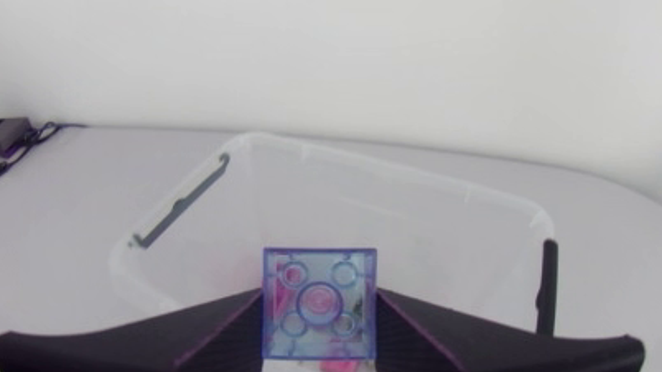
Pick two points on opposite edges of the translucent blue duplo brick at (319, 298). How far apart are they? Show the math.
Actual size ≈ 3.2 cm
Opposite edges: (319, 249), (319, 361)
Apparent size = 361 − 249 = 112 px
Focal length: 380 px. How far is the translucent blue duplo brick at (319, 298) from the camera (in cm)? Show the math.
Distance from the camera = focal length × actual size ÷ apparent size = 380 × 3.2 ÷ 112 = 10.9 cm
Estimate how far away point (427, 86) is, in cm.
55.9
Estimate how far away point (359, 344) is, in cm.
9.9
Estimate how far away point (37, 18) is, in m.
0.589
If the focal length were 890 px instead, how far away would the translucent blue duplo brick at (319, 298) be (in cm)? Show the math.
Distance from the camera = focal length × actual size ÷ apparent size = 890 × 3.2 ÷ 112 = 25.4 cm
